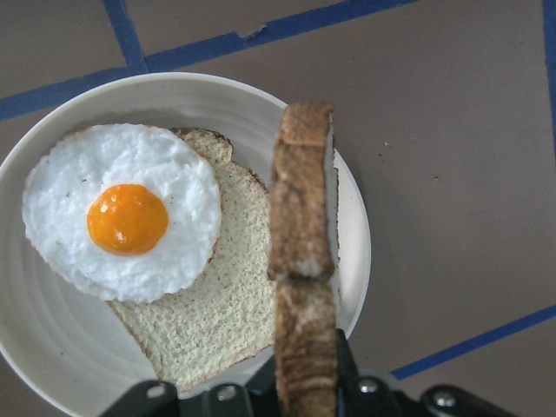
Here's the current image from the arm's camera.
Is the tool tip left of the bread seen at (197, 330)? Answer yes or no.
no
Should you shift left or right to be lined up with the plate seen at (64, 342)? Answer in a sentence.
The plate seen at (64, 342) is positioned to the gripper's left.
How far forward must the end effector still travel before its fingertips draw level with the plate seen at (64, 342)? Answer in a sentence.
Ignoring sideways offset, the plate seen at (64, 342) is ahead of the fingertips along the approach axis by 5.3 centimeters.
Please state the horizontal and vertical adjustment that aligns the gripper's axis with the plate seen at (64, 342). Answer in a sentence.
The sideways and vertical offset from the gripper's axis to the plate seen at (64, 342) is 12.7 centimeters left and 2.0 centimeters down.
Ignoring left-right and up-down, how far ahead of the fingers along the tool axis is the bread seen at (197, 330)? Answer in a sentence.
Moving straight along its axis, the tool tip reaches the level of the bread seen at (197, 330) after 6.2 centimeters.
